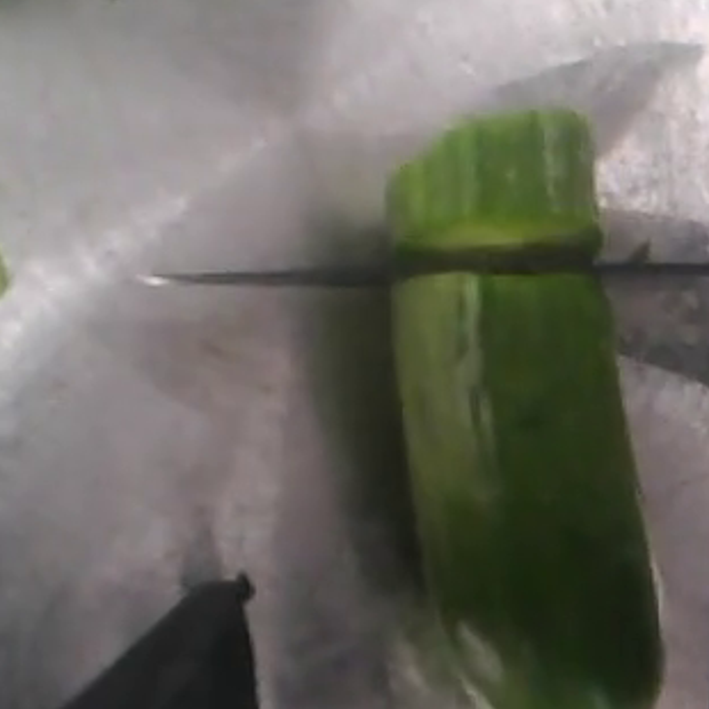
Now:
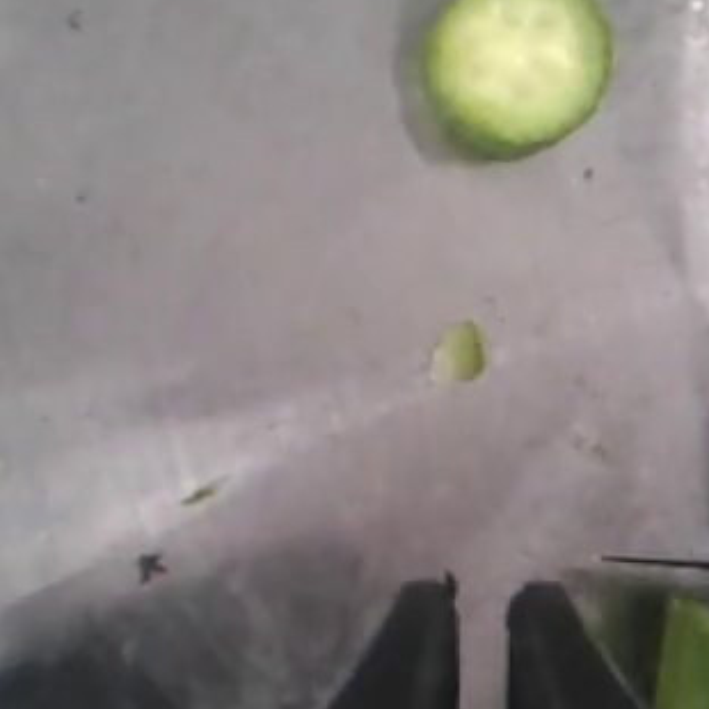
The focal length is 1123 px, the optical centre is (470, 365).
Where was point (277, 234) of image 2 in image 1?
out of view
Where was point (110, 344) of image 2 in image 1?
out of view
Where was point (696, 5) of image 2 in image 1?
out of view
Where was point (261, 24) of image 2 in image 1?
out of view
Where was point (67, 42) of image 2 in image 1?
out of view
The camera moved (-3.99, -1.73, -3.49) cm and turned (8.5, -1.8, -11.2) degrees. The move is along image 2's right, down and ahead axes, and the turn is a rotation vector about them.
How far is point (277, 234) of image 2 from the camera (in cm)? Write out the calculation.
Match in image 1: out of view, so can't triangulate
Depth by eye ≈ 14.1 cm
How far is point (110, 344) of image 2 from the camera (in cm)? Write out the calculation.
Match in image 1: out of view, so can't triangulate
Depth by eye ≈ 13.2 cm
